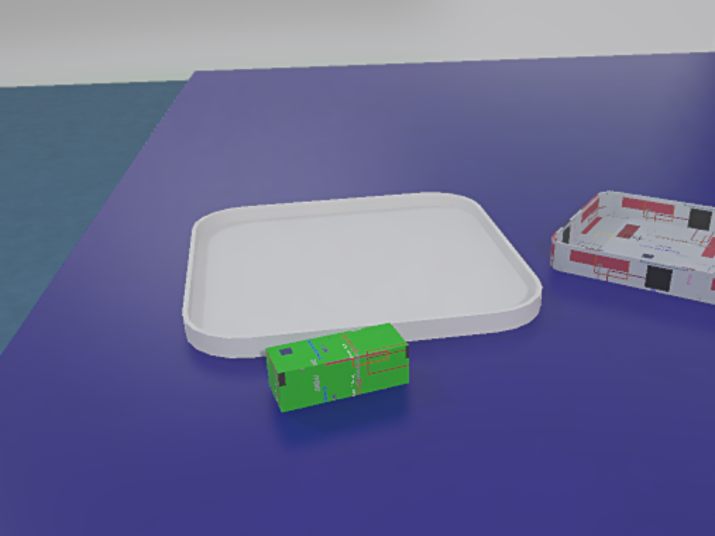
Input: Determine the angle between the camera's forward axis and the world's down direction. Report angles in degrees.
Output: 65°
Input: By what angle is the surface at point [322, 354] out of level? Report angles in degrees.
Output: 1°
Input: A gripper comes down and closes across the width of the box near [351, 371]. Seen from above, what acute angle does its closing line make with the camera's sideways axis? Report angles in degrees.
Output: 71°
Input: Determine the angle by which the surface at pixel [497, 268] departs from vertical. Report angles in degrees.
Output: 90°
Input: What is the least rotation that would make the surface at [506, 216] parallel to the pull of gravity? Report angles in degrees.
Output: 90°
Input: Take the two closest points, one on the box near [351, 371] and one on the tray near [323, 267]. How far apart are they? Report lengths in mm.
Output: 21 mm
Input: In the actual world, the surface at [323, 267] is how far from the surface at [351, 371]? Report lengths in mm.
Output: 183 mm
